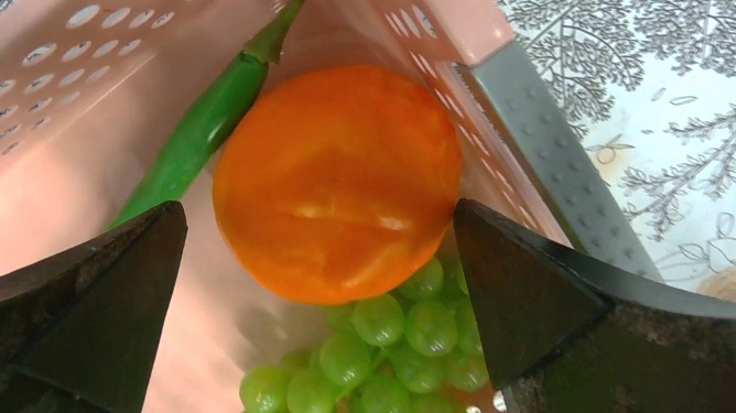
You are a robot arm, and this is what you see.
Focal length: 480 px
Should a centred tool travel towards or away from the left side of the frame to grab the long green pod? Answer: towards
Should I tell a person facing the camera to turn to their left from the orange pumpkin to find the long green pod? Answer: no
